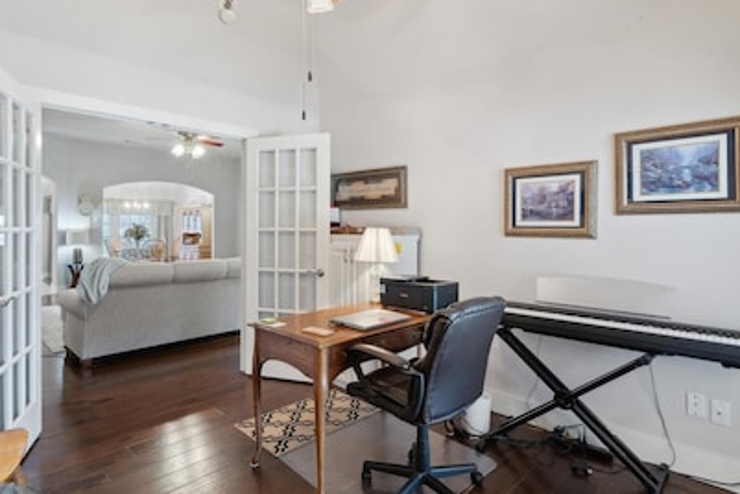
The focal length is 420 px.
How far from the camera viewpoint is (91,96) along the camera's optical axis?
273 cm

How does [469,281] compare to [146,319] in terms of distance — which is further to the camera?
[146,319]

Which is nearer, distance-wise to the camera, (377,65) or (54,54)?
(54,54)

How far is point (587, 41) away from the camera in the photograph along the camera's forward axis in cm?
256

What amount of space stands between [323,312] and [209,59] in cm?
223

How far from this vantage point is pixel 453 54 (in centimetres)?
302

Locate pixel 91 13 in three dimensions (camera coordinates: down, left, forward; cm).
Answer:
(-150, 179, 253)

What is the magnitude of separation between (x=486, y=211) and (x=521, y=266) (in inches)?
17.8

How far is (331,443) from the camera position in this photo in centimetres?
255

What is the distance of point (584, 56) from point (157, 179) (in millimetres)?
6978

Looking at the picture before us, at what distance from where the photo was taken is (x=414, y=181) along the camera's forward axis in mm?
3422

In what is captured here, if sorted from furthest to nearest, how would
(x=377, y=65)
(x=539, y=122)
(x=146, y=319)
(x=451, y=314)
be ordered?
(x=146, y=319)
(x=377, y=65)
(x=539, y=122)
(x=451, y=314)

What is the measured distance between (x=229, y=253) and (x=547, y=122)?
6.89 metres

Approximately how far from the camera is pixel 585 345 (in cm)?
262

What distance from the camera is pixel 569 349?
2.68 meters

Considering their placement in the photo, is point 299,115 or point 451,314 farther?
point 299,115

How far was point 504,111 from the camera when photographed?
2.90 m

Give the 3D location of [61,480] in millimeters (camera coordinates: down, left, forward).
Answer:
(1175, 1566, 2070)

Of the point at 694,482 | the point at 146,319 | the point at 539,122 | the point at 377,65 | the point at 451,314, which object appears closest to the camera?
the point at 451,314

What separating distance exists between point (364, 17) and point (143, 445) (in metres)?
3.20

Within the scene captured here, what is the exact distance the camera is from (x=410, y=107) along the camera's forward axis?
3.42 meters

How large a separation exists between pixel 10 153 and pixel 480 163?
285 centimetres

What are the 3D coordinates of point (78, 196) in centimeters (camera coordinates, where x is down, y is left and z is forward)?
(-84, 479, 655)
